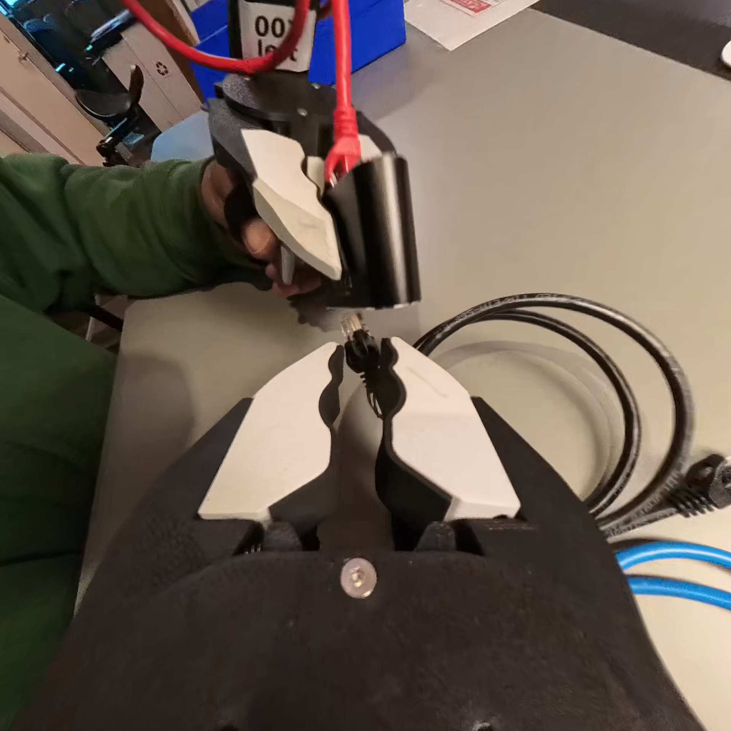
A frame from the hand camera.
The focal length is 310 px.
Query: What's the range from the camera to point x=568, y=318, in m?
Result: 0.187 metres
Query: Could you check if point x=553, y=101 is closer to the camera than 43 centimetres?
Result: yep
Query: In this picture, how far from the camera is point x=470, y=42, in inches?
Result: 14.5 inches
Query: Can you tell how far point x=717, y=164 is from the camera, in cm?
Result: 20.0 centimetres
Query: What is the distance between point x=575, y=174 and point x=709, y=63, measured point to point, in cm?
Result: 14.0 centimetres
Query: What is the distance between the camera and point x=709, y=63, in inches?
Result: 9.4 inches
